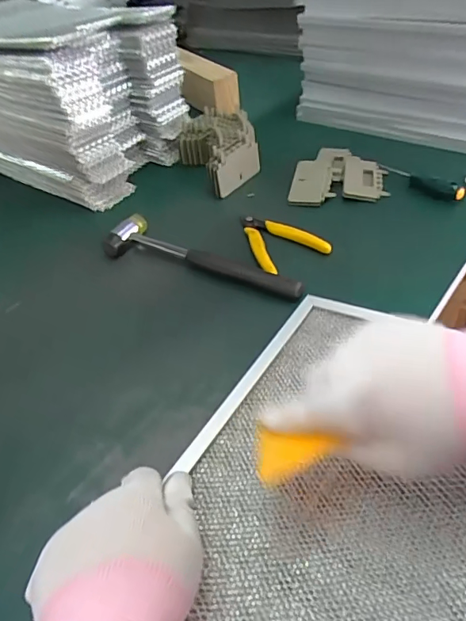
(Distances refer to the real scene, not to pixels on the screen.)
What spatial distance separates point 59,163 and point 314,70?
0.398 metres

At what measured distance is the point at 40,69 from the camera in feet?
1.726

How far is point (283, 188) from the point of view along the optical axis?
25.82 inches

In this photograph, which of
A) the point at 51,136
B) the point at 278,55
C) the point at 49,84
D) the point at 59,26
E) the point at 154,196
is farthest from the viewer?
the point at 278,55

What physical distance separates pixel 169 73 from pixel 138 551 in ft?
1.946

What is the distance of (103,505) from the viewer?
0.949ft

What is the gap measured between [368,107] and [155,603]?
2.230 ft

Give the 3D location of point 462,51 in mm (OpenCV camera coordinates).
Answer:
(281, -317, 589)

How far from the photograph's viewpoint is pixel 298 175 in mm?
629

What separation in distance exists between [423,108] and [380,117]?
6.3cm

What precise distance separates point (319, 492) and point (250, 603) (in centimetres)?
8.0

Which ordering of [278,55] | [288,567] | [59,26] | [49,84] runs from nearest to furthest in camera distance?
[288,567] → [49,84] → [59,26] → [278,55]

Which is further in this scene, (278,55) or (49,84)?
(278,55)

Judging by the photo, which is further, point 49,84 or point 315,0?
point 315,0

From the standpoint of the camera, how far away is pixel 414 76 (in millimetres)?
638

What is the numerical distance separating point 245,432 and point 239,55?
96.5 centimetres

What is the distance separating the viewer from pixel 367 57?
25.96 inches

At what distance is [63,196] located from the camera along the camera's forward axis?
0.658 metres

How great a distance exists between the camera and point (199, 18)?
1.082 meters

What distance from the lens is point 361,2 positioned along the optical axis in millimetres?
636

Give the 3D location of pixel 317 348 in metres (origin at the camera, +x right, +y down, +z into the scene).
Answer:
(0.072, 0.032, 0.410)

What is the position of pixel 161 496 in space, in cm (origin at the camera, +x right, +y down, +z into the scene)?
(-4.5, 11.5, 29.9)

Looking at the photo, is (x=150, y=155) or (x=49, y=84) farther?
(x=150, y=155)
